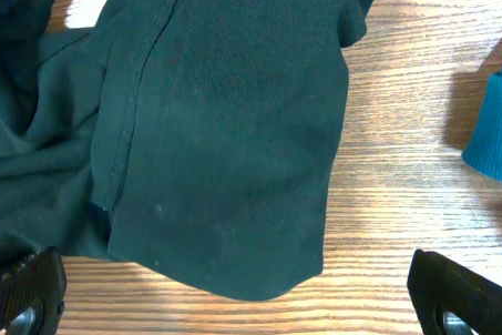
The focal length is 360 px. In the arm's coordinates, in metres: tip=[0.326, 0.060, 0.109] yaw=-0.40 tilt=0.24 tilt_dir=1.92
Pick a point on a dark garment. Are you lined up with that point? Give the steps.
Dark garment: at (126, 140)
Spot straight below the gripper: (274, 163)
Offset right in the picture ≈ -0.082 m
Offset up in the picture ≈ 0.006 m
Picture right, in the arm's axes = (cos(yaw), sin(yaw)) = (cos(-0.40), sin(-0.40)) = (0.921, -0.389)
Picture up, in the arm's axes = (-sin(yaw), cos(yaw)) = (0.389, 0.921)
Move = offset right × picture right + offset up × picture up = -0.082 × (0.921, -0.389) + 0.006 × (0.389, 0.921) = (-0.073, 0.037) m
New position = tip + move = (0.326, 0.060) + (-0.073, 0.037) = (0.253, 0.097) m
Distance to move = √((-0.073)² + 0.037²) = 0.082 m
Lined up (within 0.02 m)? 0.082 ≥ 0.02, so no
